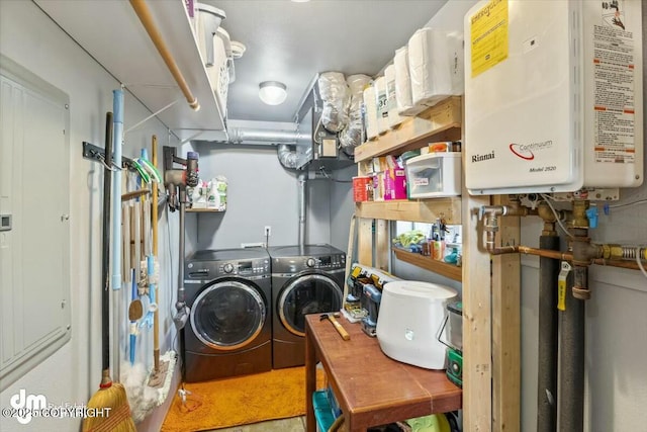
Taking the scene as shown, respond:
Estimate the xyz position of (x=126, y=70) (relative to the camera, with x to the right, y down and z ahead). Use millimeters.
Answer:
(-830, -614, 1282)

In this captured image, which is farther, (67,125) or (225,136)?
(225,136)

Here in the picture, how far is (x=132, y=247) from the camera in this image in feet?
4.72

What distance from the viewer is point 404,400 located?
3.63 ft

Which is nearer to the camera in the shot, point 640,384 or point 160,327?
point 640,384

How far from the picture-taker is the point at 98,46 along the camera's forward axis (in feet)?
3.57

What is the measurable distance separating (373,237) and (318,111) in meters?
1.10

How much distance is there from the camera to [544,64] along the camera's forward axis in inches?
29.6

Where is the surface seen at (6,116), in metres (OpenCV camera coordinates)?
(-0.78, -0.24, 0.75)

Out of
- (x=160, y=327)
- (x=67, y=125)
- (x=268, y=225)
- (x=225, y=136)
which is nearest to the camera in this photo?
(x=67, y=125)

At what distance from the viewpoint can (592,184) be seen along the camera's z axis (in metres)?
0.73

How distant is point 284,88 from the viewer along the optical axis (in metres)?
2.65

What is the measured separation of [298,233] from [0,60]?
125 inches

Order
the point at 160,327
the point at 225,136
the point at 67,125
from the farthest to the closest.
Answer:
the point at 225,136, the point at 160,327, the point at 67,125

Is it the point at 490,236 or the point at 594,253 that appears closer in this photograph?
the point at 594,253

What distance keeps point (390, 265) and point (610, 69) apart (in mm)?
1646

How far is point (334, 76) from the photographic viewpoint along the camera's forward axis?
2.32 metres

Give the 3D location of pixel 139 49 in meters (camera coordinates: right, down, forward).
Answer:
(-0.67, -0.61, 1.11)

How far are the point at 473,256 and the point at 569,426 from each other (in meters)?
0.55

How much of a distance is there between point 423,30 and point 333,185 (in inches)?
103

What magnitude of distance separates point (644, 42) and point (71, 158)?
5.73 feet

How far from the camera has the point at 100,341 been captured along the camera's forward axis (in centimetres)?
123

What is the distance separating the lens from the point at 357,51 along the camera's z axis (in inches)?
81.4
